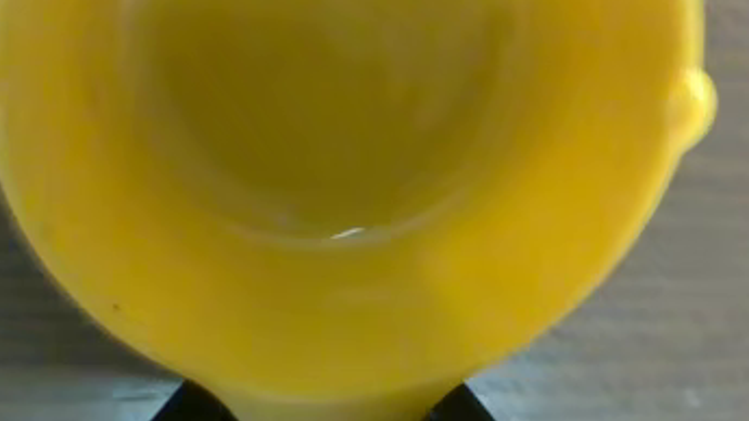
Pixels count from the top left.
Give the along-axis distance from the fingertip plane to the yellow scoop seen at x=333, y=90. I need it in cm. 1.4 cm
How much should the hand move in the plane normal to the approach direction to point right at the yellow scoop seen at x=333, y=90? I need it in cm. right by 0.2 cm, up by 3.8 cm
